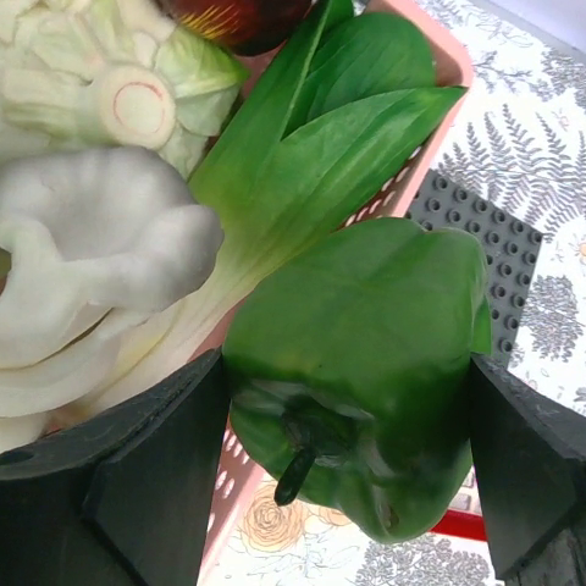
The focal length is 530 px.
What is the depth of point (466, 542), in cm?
32.6
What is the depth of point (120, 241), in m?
0.173
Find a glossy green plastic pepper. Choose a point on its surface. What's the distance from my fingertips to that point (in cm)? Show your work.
Where the fingertips would meet: pixel (346, 365), depth ≈ 14.9 cm
Glossy green plastic pepper: pixel (360, 326), depth ≈ 12.5 cm
Forward = object depth - fingertip depth = 12.5 - 14.9 = -2.4 cm
Right of the fingertips ≈ 0.4 cm
Down from the fingertips ≈ -1.2 cm
Total distance = √(forward² + right² + down²) = √((-2.4)² + 0.4² + (-1.2)²) = 2.7 cm
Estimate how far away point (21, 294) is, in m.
0.159
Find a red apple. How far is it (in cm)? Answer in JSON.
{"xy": [249, 25], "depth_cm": 21.4}
